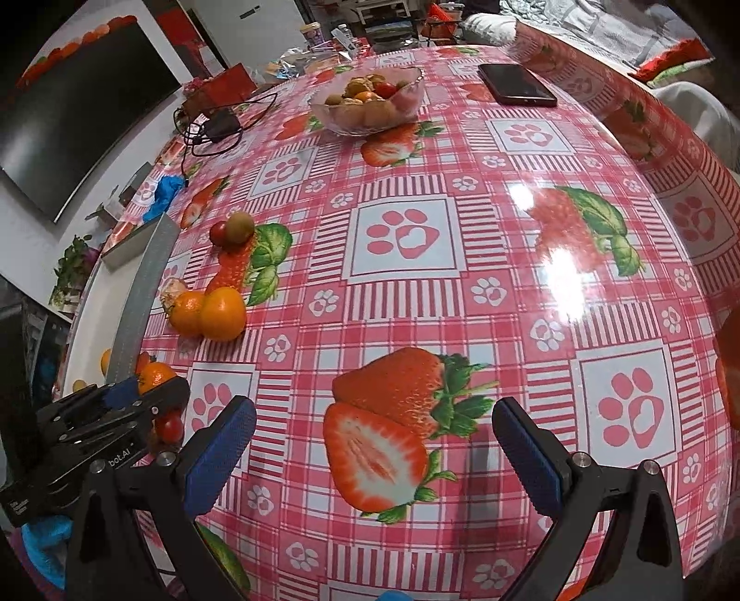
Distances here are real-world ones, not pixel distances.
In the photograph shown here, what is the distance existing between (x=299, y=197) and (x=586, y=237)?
22.9cm

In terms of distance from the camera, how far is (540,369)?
123 millimetres

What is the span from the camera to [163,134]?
64.11 inches

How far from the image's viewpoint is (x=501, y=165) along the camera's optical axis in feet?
0.617

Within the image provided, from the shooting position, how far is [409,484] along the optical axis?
11.7 cm

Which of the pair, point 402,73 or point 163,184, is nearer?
point 402,73

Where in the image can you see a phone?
[515,84]

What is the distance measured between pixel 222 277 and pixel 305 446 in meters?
0.157

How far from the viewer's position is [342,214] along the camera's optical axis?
0.204 metres

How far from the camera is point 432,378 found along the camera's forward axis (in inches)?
5.37

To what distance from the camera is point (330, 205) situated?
214 mm

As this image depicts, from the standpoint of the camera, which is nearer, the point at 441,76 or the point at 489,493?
the point at 489,493

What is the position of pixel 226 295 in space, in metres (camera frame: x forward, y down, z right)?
(0.167, -0.014, -0.095)

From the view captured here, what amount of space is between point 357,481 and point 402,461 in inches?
0.98

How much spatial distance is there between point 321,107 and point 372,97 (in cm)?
5.1

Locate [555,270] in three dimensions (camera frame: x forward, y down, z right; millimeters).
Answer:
(141, -27, 107)

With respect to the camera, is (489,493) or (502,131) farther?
(502,131)

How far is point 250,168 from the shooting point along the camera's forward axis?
0.962 feet
